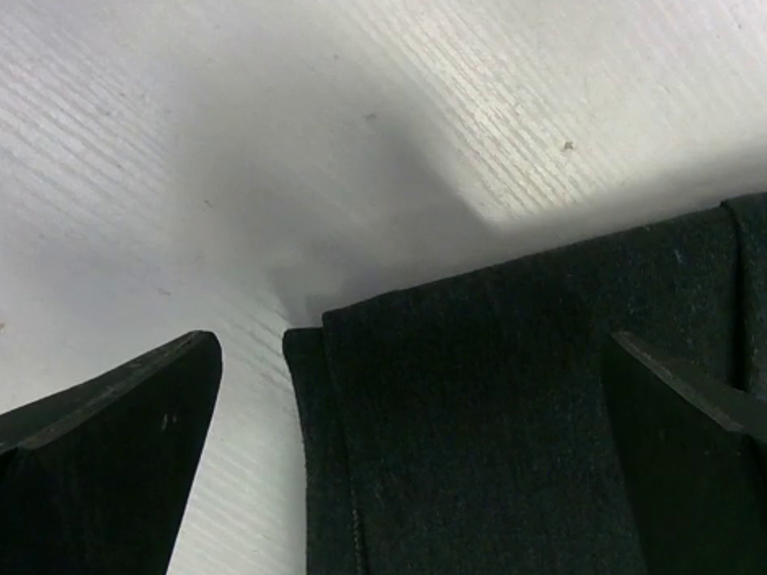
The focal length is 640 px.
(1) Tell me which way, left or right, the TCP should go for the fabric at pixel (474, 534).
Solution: Right.
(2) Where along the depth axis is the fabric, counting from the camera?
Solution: 18.2 cm, roughly.
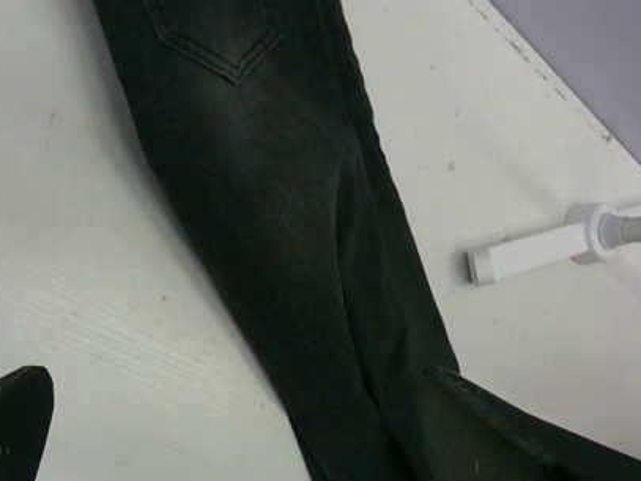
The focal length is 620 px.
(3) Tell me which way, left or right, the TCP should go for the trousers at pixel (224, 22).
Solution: Left.
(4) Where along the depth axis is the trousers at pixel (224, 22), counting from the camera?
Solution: 37.6 cm, roughly.
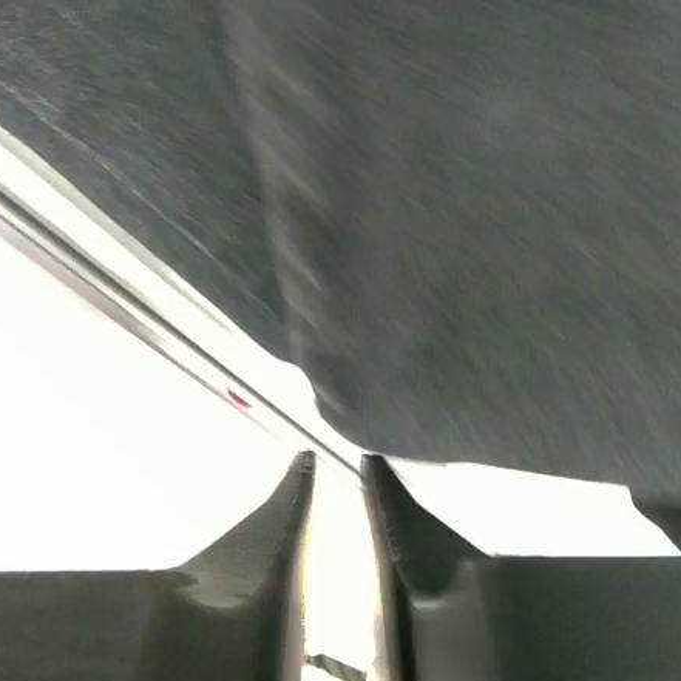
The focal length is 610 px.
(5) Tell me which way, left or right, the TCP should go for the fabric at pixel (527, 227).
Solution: Right.
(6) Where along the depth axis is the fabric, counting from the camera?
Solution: 15.4 cm, roughly.
